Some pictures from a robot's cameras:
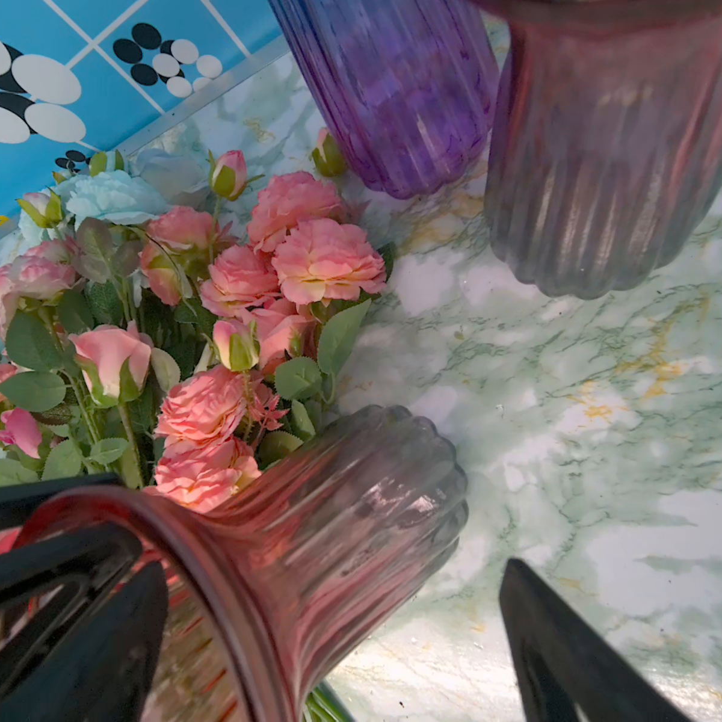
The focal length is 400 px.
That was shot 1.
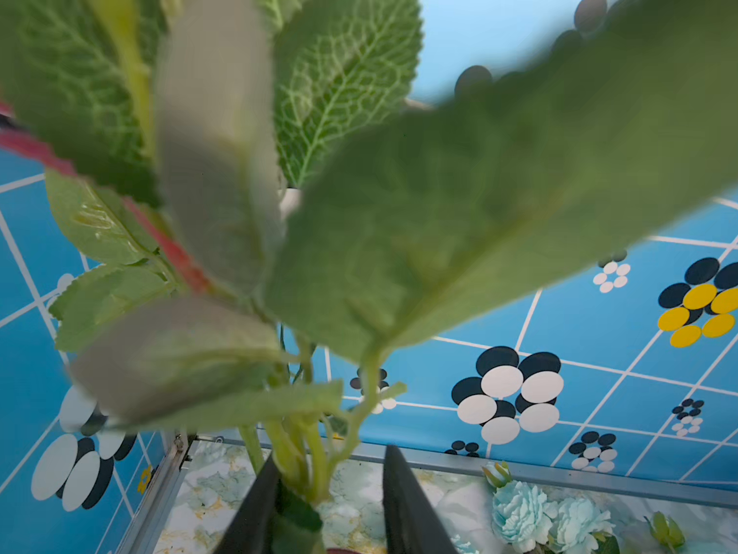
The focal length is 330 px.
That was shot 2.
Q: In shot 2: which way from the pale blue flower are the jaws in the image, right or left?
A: left
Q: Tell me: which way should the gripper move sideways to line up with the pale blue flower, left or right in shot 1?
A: left
